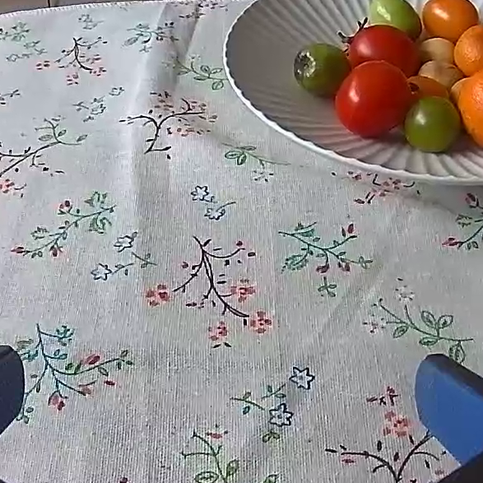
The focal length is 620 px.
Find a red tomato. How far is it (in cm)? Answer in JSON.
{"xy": [373, 98], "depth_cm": 27.6}
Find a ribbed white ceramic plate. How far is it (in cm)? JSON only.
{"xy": [309, 9], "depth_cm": 36.5}
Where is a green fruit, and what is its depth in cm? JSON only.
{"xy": [318, 65], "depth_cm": 30.3}
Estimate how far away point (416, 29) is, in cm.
34.5
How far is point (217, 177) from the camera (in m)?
0.305
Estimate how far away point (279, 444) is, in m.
0.209
